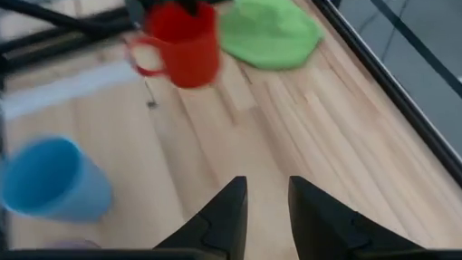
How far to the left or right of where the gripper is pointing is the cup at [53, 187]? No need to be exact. 23 centimetres left
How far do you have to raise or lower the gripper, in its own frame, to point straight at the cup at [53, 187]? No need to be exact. 12 centimetres down
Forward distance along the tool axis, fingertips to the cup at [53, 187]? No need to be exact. 20 centimetres
